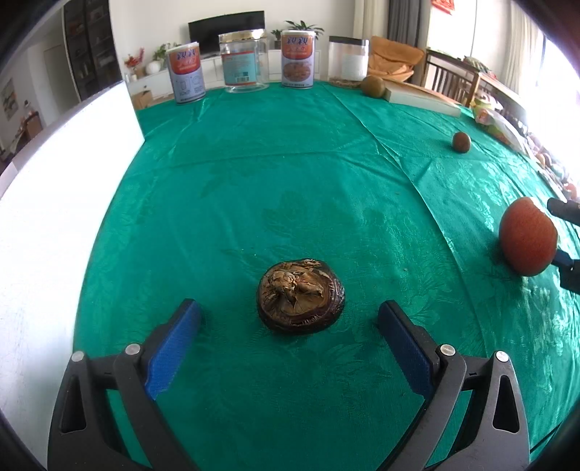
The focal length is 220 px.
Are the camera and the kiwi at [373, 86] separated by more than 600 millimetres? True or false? False
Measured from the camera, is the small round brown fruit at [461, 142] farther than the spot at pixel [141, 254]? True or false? True
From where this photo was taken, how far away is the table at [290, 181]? 177 millimetres
